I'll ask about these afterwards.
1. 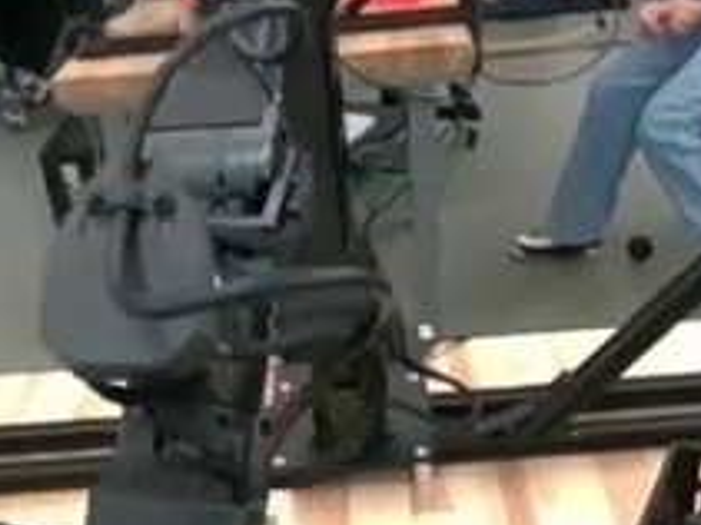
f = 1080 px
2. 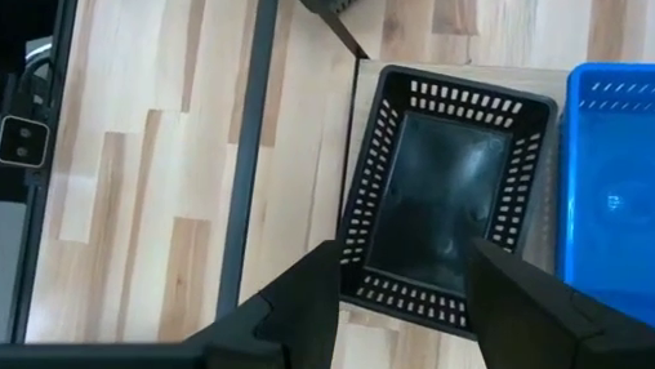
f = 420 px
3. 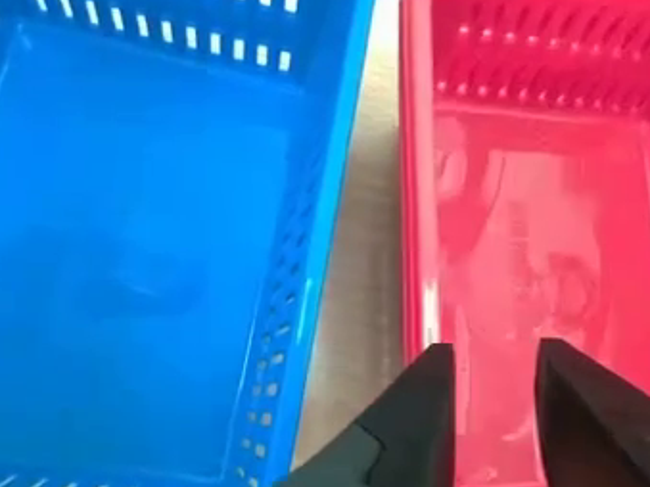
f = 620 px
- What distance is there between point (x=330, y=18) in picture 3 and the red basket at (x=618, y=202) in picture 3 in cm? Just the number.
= 12.2
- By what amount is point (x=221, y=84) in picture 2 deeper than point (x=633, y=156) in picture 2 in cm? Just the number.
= 12.9
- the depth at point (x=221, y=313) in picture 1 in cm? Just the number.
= 36.9
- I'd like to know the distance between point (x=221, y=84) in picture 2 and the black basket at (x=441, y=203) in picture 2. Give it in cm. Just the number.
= 23.6
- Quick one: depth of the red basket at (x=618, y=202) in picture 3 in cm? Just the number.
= 21.5
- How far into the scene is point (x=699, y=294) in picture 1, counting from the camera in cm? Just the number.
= 76.1
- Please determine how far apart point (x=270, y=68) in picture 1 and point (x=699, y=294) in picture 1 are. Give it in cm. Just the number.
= 40.5
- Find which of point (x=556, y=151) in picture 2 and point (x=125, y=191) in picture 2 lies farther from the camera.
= point (x=125, y=191) in picture 2
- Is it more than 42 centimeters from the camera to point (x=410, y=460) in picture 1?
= yes
